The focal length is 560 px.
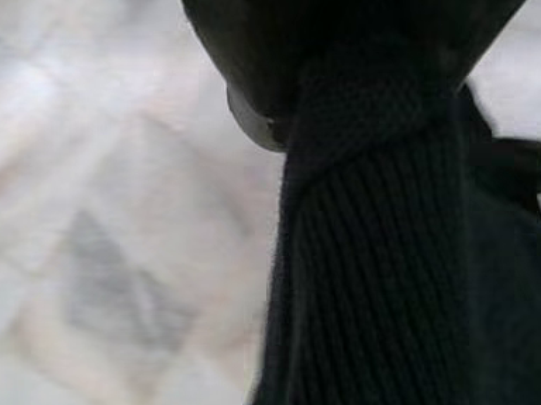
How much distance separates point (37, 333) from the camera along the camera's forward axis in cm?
84.7

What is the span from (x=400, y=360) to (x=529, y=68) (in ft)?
2.40

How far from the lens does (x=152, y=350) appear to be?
0.81 metres

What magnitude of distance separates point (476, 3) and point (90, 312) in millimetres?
840

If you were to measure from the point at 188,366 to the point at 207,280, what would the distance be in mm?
129

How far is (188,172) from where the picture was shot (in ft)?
2.59

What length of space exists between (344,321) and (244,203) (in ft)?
2.39

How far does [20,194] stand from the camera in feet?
2.75

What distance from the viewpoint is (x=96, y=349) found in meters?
0.83

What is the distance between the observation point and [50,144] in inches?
32.39

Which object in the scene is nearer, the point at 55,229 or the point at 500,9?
the point at 500,9

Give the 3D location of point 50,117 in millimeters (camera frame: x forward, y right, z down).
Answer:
(821, -320, -124)

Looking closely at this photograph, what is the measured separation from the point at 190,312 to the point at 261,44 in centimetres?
76.7

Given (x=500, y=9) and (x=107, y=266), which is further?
(x=107, y=266)

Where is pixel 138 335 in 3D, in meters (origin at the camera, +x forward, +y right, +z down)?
(0.817, -0.190, 0.192)

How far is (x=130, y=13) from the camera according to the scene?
2.602 ft

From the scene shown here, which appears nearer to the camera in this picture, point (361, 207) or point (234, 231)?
point (361, 207)

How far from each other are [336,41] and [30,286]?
0.88 metres

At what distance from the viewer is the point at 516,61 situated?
693 mm

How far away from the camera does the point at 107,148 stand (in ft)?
2.65

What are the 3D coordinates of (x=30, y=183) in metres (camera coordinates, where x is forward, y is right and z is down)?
(0.832, -0.353, -0.028)
